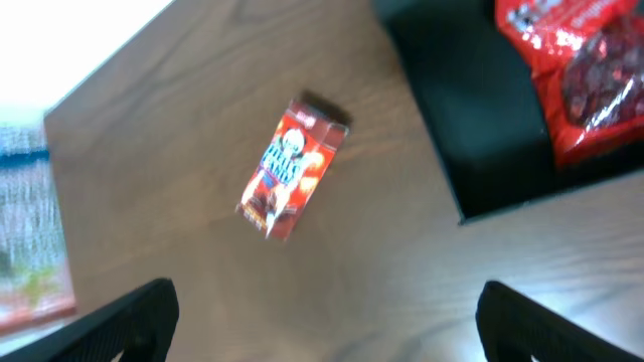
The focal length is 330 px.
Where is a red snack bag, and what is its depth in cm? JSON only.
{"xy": [309, 136], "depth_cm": 34.1}
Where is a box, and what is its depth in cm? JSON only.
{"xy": [466, 68], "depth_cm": 31.1}
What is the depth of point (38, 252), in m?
0.60
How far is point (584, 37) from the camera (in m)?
0.24
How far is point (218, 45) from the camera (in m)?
0.45
